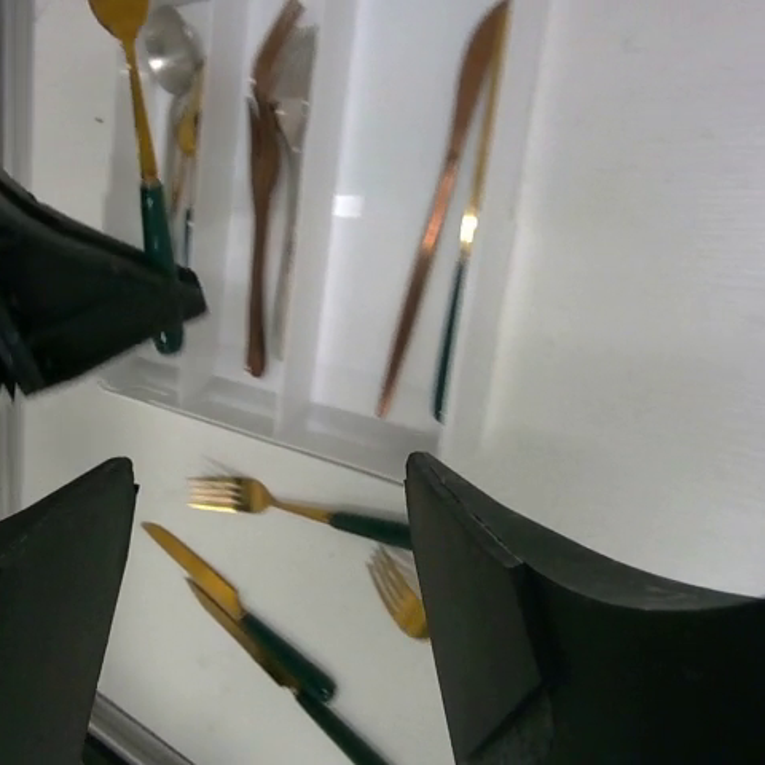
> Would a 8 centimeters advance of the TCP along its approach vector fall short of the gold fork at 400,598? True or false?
false
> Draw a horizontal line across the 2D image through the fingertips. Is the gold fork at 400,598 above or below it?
below
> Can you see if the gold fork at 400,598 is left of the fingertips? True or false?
false
